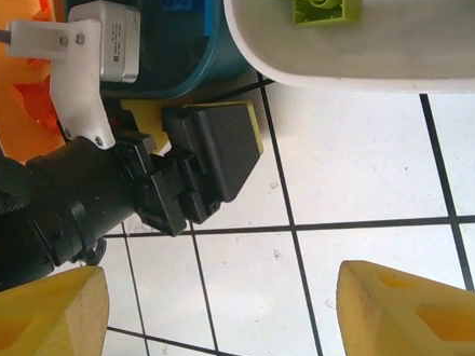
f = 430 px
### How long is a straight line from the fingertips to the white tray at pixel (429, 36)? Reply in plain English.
About 18.6cm from the white tray.

